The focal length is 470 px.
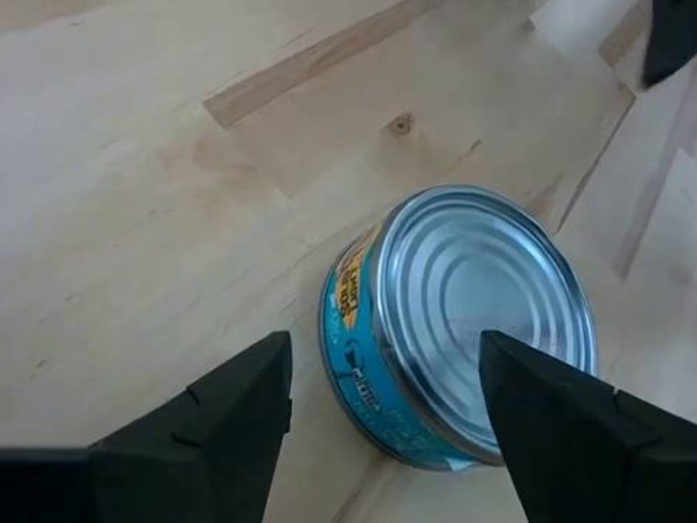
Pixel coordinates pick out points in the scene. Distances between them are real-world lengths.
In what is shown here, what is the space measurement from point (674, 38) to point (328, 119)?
11.9 cm

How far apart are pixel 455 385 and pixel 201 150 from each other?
0.337 ft

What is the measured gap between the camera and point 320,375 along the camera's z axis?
138 millimetres

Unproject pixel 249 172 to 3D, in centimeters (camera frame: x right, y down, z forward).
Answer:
(-3.2, -2.9, 15.3)

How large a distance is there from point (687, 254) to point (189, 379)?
0.900ft

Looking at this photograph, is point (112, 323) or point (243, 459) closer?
point (243, 459)

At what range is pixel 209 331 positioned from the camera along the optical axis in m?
0.128

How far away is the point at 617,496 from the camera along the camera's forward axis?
0.201ft

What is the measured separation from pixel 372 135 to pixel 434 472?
12.3 centimetres

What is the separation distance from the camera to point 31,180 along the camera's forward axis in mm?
121

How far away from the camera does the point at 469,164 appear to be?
205mm

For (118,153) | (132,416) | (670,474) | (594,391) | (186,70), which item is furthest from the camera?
(186,70)

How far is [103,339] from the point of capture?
0.116m

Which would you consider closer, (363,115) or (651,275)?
(363,115)

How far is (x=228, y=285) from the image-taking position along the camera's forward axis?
13.5 cm

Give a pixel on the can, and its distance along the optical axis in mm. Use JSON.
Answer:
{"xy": [461, 349], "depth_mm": 123}

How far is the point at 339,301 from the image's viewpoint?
5.19 inches

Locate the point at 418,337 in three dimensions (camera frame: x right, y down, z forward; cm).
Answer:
(1.8, 1.9, 11.7)
